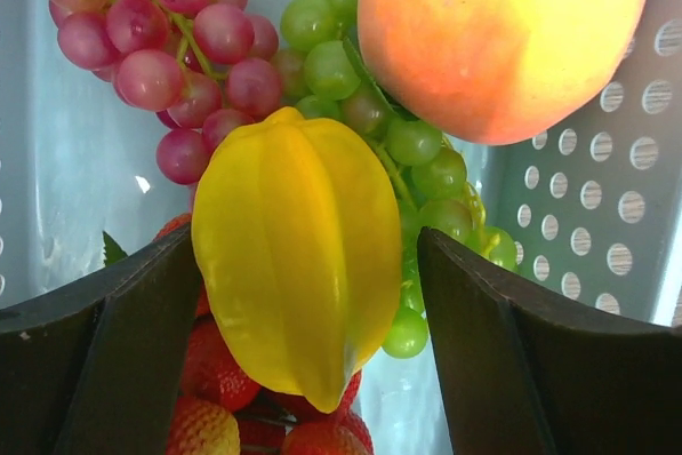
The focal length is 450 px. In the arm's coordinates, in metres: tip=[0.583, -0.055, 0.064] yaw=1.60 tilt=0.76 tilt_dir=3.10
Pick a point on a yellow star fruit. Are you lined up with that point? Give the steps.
Yellow star fruit: at (288, 193)
Spot straight below the gripper: (310, 233)
Gap right in the picture ≈ -0.007 m
Gap up in the picture ≈ 0.021 m
Picture right, in the arm's axes = (cos(yaw), sin(yaw)) = (cos(1.60), sin(1.60)) = (-0.029, 1.000)
Picture up, in the arm's axes = (-sin(yaw), cos(yaw)) = (-1.000, -0.029)
Move = gap right × picture right + gap up × picture up = -0.007 × (-0.029, 1.000) + 0.021 × (-1.000, -0.029) = (-0.021, -0.008) m
New position = tip + move = (0.583, -0.055) + (-0.021, -0.008) = (0.562, -0.063) m
Distance to move = √((-0.021)² + (-0.008)²) = 0.022 m
Lined up (within 0.02 m)? 0.022 ≥ 0.02, so no
